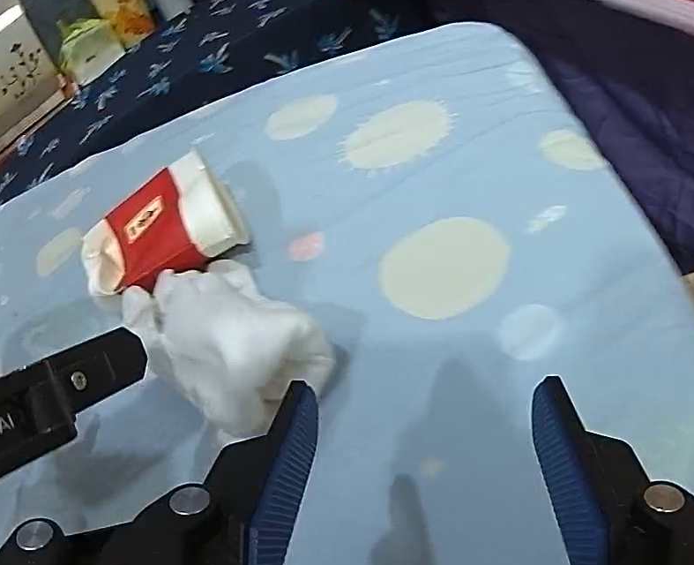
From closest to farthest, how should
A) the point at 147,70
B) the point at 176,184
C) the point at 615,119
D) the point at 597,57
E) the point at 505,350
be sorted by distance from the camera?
the point at 505,350 → the point at 176,184 → the point at 597,57 → the point at 615,119 → the point at 147,70

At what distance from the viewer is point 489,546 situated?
0.14 metres

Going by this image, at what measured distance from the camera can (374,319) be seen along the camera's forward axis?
21.8 centimetres

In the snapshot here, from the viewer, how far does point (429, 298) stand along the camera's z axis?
0.703ft

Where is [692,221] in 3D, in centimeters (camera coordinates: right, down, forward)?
(42.0, -7.3, 57.0)

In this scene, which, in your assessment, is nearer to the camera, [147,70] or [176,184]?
[176,184]

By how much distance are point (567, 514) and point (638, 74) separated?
0.56 m

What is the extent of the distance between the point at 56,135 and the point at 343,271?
0.62 metres

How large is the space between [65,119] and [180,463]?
671mm

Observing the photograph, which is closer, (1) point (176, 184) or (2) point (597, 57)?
(1) point (176, 184)

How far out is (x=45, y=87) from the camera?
29.80 inches

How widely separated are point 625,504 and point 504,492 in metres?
0.09

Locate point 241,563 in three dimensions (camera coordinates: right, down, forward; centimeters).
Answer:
(-1.7, 4.1, 7.2)

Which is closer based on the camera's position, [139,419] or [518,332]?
[518,332]

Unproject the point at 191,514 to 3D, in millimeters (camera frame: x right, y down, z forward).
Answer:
(-25, 35, 76)

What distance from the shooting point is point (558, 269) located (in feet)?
0.65

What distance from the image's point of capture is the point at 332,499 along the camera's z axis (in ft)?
0.57

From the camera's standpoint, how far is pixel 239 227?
0.900ft

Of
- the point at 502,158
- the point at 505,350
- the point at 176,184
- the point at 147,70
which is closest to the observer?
the point at 505,350

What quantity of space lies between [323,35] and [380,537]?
0.67 meters

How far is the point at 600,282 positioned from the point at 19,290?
37.5 cm

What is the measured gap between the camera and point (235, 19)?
2.344 ft

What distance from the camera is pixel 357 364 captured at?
207 millimetres
